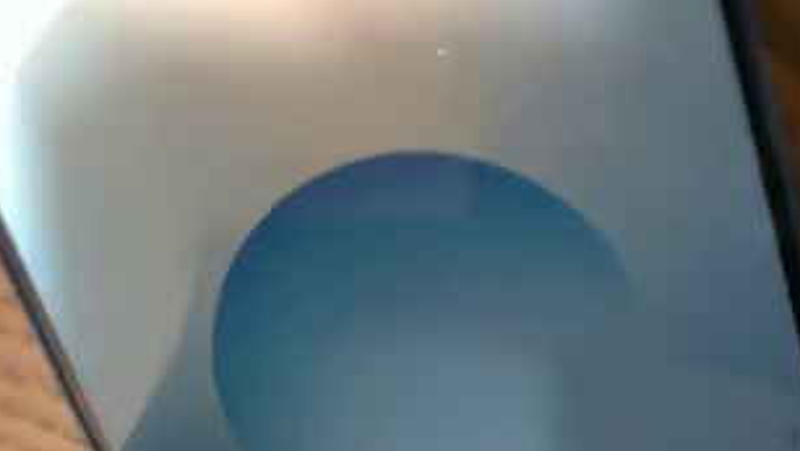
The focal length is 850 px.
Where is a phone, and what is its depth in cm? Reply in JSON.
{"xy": [350, 105], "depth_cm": 8.2}
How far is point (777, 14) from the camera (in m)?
0.08
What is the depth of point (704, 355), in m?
0.09
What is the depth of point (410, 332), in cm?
8.7
